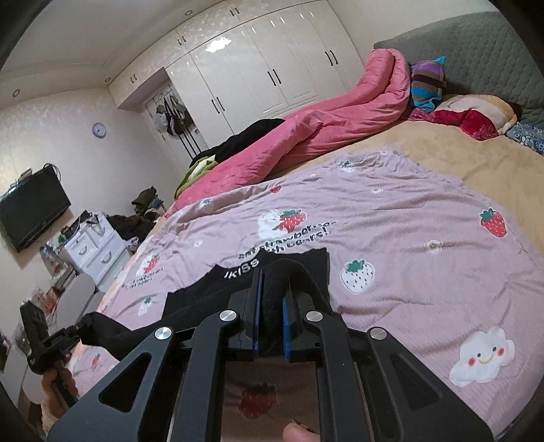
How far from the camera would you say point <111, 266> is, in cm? 135.0 cm, roughly.
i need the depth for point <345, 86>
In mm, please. Close to 2116 mm.
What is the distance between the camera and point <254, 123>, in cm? The depth is 114.4 cm.
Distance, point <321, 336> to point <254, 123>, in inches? Just about 49.4 in.
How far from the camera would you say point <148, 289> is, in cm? It's about 58.1 cm away.
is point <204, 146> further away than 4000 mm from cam no
